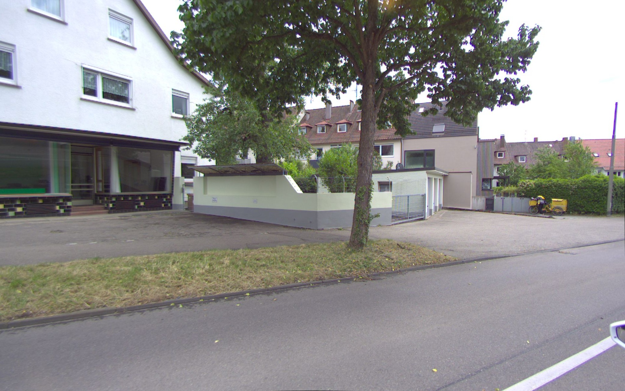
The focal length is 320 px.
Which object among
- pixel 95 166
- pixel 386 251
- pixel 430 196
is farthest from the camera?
pixel 430 196

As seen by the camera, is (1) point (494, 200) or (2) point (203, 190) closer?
(2) point (203, 190)

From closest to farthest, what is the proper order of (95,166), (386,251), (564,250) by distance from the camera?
(386,251) → (564,250) → (95,166)

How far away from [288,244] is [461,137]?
2974 centimetres

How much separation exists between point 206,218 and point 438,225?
9.16 metres

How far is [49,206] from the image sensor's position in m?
11.7

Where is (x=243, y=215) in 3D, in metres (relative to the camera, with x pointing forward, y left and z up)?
(12.91, 2.87, -0.69)

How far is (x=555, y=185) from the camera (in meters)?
26.3

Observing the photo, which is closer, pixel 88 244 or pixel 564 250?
pixel 88 244

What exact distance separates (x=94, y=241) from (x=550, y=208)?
29.7 m

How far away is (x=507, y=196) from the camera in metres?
27.9

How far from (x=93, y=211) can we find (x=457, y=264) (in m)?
13.3

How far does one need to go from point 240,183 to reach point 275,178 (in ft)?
6.50

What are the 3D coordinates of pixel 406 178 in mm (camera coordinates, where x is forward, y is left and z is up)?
(16463, -4697, 983)

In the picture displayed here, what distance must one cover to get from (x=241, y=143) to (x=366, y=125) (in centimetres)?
592

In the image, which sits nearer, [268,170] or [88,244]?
[88,244]

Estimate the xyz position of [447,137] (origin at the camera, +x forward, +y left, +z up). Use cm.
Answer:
(3287, -1362, 599)

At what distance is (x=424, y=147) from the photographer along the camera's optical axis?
33.9m

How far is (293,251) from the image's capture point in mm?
6855

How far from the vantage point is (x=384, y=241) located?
796cm

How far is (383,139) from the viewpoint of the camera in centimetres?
3576

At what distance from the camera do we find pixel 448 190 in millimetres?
23600

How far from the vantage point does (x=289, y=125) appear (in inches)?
521
